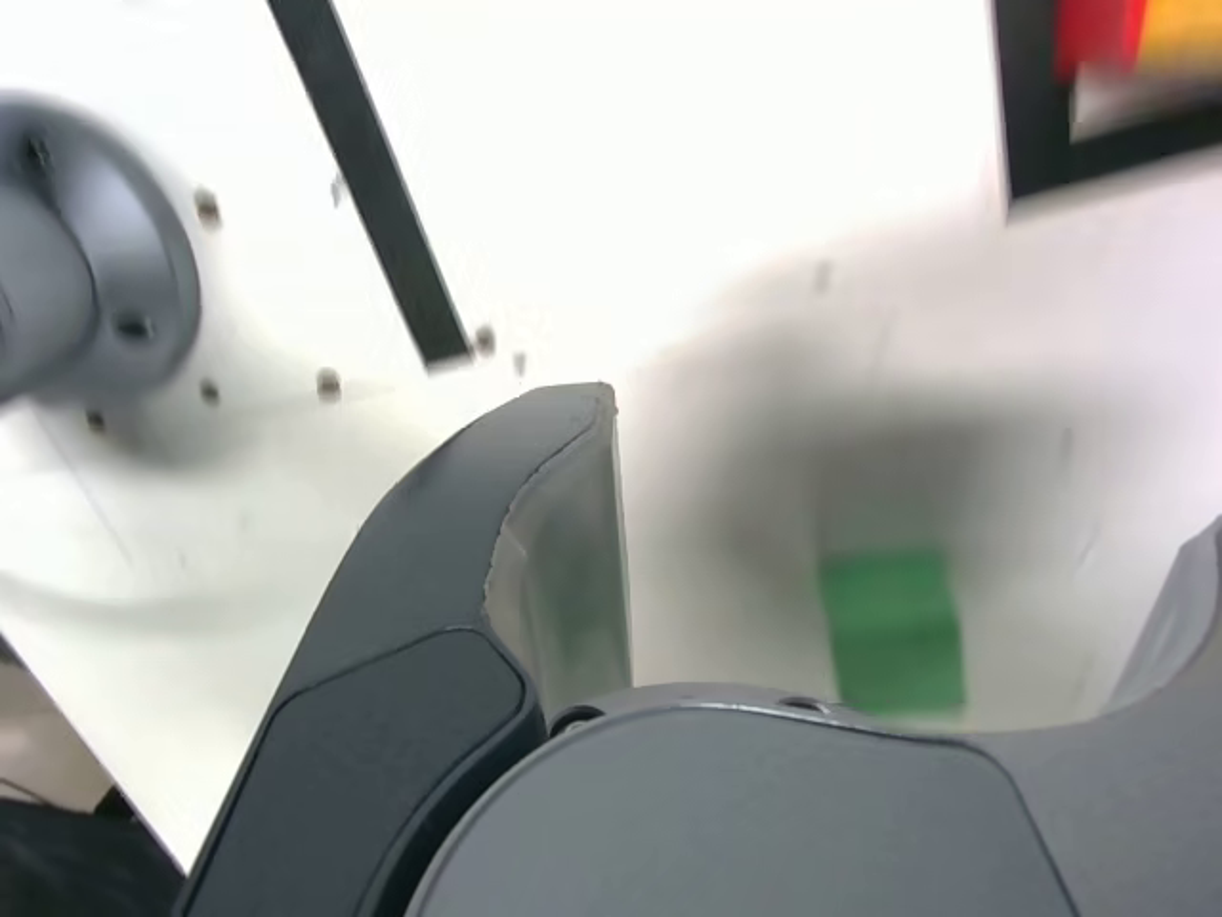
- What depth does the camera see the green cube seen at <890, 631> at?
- 23.1 cm.
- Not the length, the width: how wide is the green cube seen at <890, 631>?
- 4.1 cm.
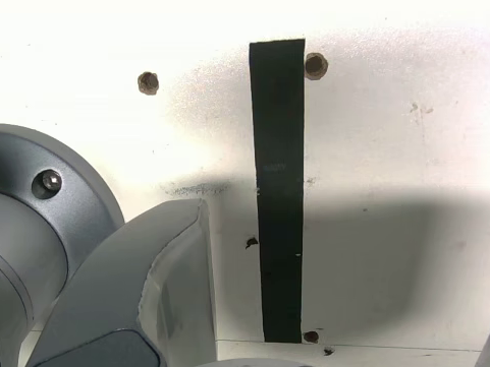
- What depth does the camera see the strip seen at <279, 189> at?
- 17.3 cm.
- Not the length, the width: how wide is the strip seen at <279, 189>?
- 2.0 cm.
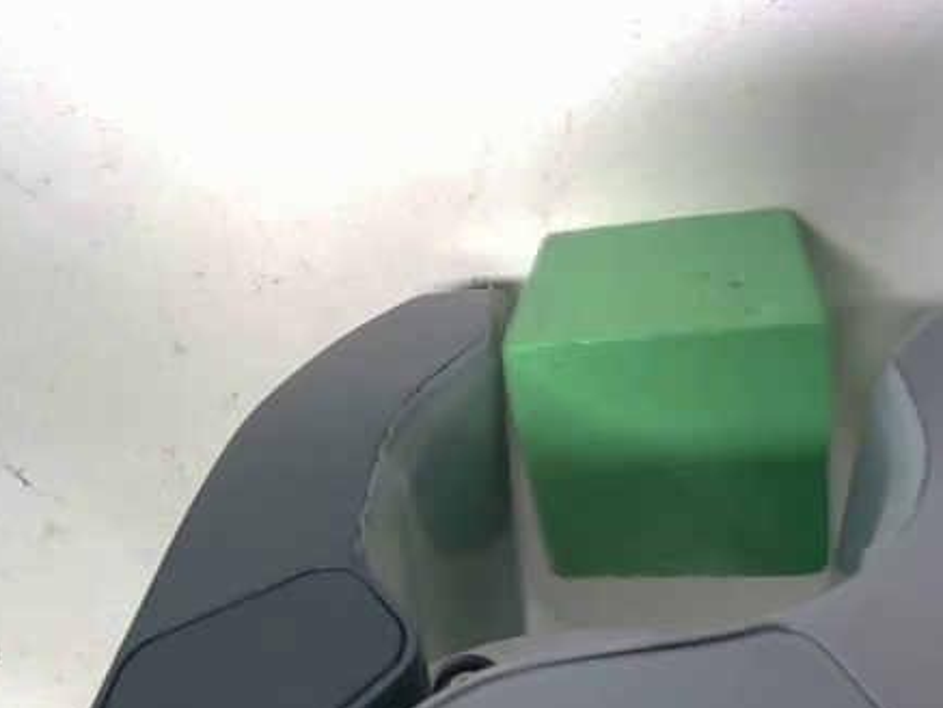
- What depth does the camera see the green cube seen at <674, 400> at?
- 10.3 cm.
